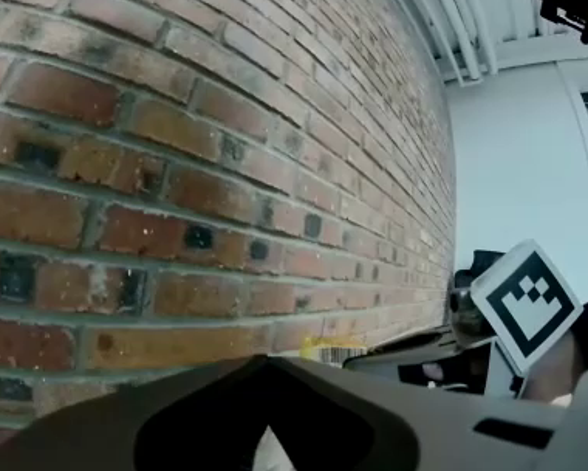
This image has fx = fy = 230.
farther item, point (78, 293) vs point (282, 369)	Point (78, 293).
distance point (282, 369) to point (235, 220)	21 cm.
point (235, 220) depth (from camera)	28 cm.
Euclidean point (170, 372)–point (78, 293)	13 cm.
distance from camera to point (68, 364)	14 cm.
